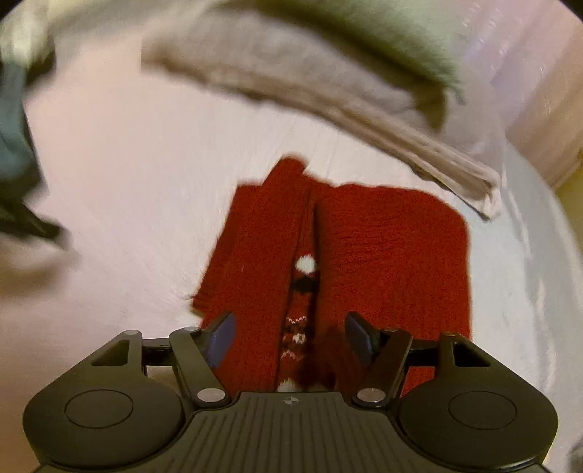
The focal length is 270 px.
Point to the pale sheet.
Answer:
(127, 218)

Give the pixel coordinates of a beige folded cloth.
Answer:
(291, 73)

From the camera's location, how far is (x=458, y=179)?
40.9cm

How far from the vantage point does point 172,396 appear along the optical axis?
0.06 m

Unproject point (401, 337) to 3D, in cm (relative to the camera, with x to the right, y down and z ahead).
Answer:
(4.2, 2.9, 8.9)

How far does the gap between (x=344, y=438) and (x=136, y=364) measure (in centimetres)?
5.9

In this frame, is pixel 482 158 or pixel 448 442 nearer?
pixel 448 442

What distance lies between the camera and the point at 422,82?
0.36m

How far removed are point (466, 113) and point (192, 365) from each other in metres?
0.57

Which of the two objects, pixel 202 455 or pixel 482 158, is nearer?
pixel 202 455

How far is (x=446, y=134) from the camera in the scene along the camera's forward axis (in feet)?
1.29

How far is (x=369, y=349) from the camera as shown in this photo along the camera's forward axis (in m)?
0.09

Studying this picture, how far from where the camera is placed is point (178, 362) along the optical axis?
7.2 cm

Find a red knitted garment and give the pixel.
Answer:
[383,254]

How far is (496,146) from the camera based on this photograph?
15.34 inches

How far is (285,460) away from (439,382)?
0.149 feet

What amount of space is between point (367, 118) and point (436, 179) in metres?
0.16

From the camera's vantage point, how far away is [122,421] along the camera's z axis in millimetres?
43

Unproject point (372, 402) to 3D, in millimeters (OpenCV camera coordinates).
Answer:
(20, 34, 55)

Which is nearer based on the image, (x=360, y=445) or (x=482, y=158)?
(x=360, y=445)
